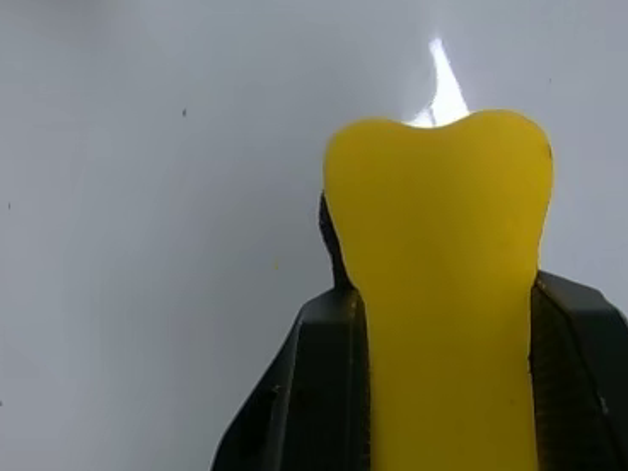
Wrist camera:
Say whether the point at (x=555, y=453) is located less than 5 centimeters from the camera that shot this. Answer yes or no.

no

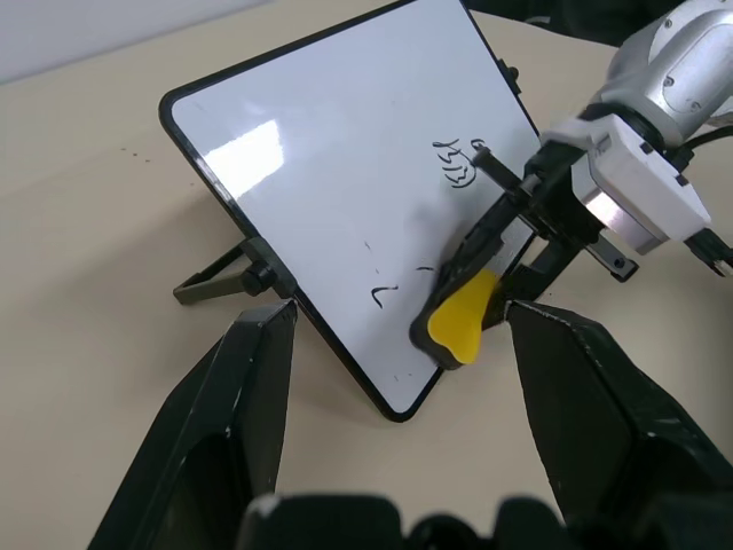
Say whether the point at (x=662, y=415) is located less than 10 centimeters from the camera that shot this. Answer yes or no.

yes

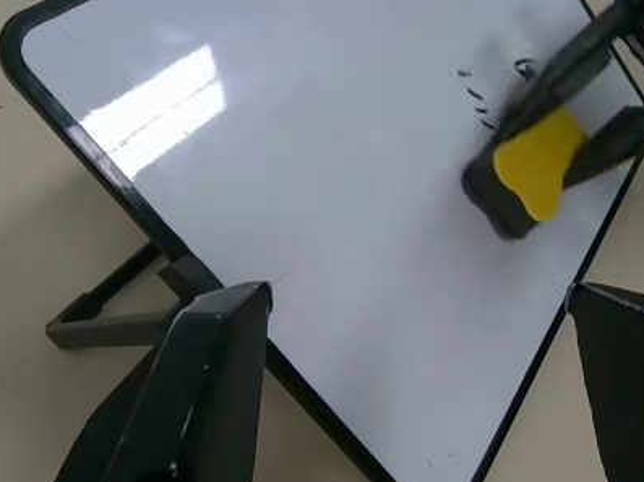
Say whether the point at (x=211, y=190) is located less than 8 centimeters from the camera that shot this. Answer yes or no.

no

